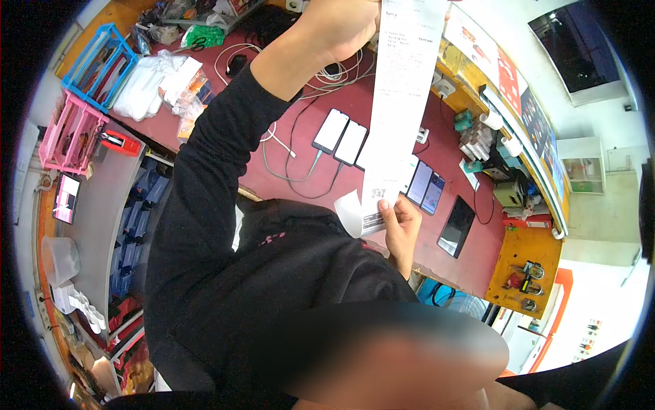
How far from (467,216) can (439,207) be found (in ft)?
0.671

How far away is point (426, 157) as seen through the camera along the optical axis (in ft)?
2.592

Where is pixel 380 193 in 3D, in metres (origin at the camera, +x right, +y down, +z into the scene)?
(0.066, -0.026, 0.306)

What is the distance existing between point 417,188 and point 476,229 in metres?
0.444

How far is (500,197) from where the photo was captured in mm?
894

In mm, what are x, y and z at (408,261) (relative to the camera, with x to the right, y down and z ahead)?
(124, 85, 337)

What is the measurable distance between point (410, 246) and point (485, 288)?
1.016 metres

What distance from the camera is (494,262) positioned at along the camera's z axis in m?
0.930

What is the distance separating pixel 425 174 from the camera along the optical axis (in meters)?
0.786

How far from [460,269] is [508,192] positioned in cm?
49.6

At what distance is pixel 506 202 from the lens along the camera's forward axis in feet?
2.873

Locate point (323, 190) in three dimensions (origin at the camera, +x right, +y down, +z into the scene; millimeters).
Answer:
(-40, -67, 678)

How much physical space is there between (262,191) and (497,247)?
1.240 meters

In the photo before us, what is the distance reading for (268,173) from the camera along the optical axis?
0.642 m

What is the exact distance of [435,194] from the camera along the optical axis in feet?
2.622

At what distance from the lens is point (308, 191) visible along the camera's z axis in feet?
2.204

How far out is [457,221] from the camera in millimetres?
859
